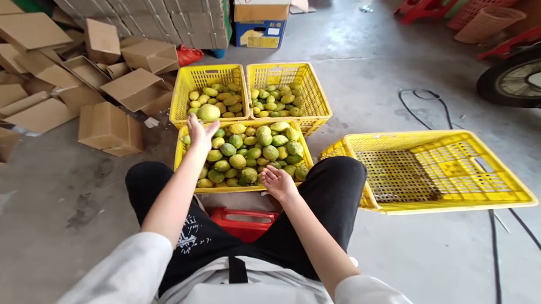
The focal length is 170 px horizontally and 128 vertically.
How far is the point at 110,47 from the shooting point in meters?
0.70

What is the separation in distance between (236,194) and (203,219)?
341mm

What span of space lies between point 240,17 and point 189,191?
1.37 meters

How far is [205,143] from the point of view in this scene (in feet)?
1.24

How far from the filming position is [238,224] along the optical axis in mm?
582

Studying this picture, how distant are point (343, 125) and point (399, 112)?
39.3 cm

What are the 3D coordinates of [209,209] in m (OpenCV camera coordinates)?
(-0.291, 0.354, 0.796)

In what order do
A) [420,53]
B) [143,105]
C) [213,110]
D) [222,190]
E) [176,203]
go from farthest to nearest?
[420,53]
[143,105]
[222,190]
[213,110]
[176,203]

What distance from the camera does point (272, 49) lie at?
1.26 meters

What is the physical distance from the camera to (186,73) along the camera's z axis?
31.71 inches

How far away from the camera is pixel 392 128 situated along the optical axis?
111.2 centimetres

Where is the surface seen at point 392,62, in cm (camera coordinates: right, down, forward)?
(90.1, -90.9, 141.3)

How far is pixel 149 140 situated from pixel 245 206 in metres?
0.69

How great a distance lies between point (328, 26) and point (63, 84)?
210.2cm

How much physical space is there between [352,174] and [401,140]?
566 millimetres

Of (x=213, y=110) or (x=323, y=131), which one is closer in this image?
(x=213, y=110)

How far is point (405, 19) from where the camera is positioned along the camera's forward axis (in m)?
1.62

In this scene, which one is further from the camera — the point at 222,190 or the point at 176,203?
the point at 222,190

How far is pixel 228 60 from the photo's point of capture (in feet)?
3.90

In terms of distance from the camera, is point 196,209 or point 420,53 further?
point 420,53

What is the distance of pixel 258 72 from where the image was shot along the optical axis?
0.92 metres

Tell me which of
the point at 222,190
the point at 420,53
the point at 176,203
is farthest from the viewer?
the point at 420,53

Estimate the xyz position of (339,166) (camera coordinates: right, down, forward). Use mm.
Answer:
(151, 42, 438)
